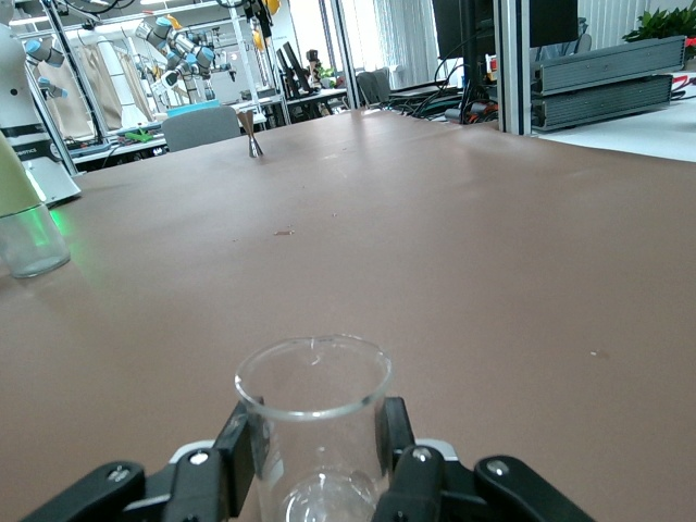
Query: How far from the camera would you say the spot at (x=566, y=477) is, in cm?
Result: I'd estimate 17.5 cm.
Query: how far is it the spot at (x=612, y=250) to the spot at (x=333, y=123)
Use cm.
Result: Just about 128.6 cm.
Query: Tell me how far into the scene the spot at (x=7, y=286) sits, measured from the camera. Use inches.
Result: 21.0 in.
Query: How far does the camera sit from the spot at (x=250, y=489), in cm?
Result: That's 19.5 cm.
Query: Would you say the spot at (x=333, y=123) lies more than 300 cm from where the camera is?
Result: no
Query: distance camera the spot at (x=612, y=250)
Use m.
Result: Depth: 0.333 m.
